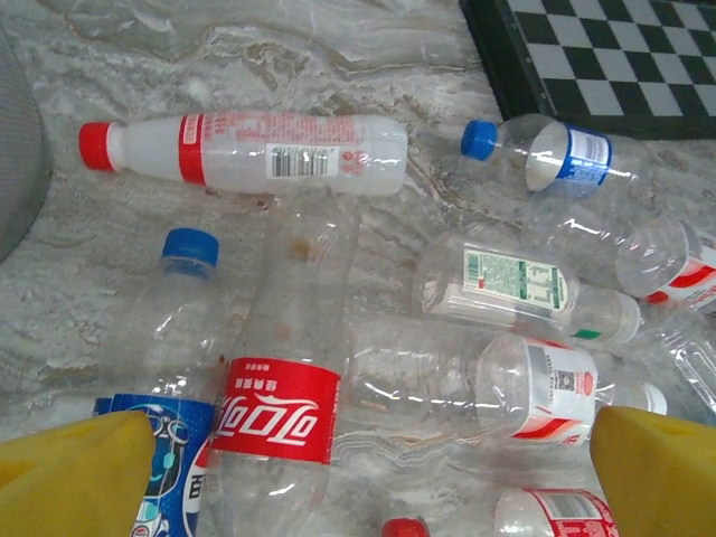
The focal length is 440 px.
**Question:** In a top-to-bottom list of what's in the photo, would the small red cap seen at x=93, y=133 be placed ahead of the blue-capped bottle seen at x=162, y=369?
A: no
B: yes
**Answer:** B

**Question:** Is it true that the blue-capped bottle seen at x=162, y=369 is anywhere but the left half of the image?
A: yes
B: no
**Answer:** B

